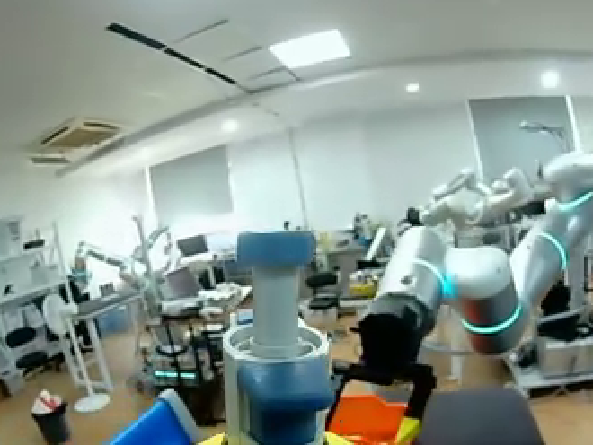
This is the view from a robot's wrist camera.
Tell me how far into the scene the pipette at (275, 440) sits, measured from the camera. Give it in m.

~0.075 metres.

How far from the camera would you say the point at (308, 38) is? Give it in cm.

~282.9 centimetres.

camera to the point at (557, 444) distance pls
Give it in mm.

~1311 millimetres.

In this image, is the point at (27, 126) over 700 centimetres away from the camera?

No.

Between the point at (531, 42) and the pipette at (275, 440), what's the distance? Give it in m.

~4.159 metres.

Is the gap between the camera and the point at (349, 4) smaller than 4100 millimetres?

Yes.

